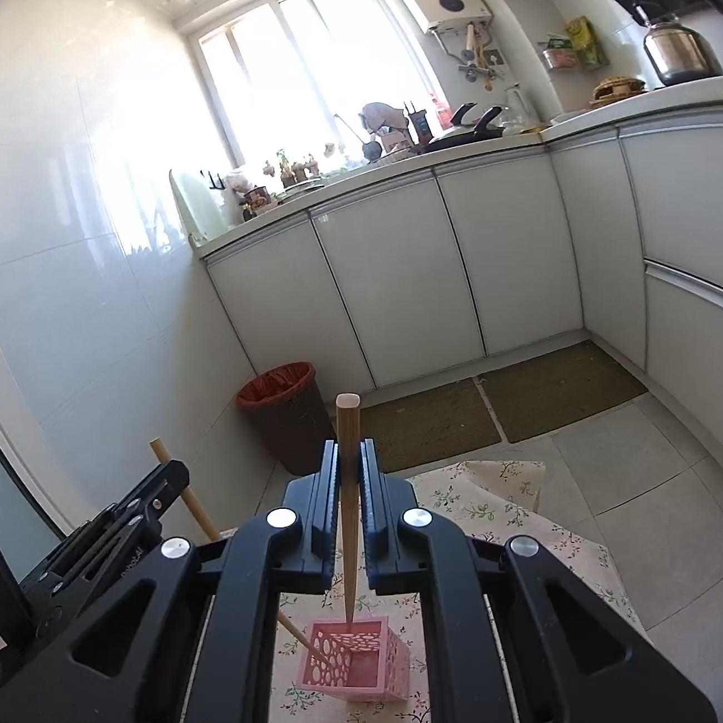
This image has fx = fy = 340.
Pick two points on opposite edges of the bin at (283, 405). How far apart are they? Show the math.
Actual span ≈ 22.2 cm
Edges: (257, 432), (326, 410)
Span in pixels = √((326 − 257)² + (432 − 410)²) = 72 px
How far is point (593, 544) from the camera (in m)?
0.297
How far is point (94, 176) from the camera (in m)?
0.596
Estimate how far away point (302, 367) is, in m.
1.105
